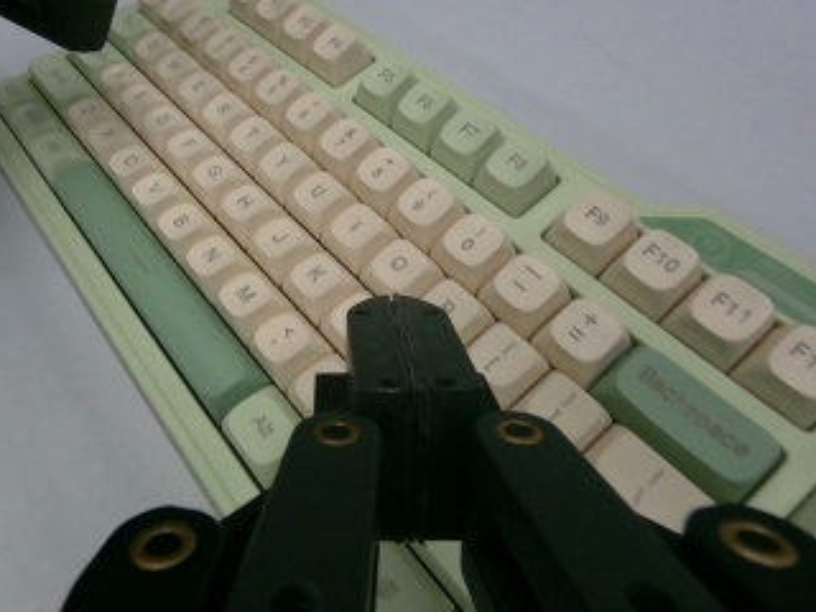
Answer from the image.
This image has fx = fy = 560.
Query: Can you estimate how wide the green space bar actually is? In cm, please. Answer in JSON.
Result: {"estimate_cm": 1.7}
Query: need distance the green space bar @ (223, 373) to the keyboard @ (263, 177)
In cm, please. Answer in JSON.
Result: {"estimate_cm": 7.0}
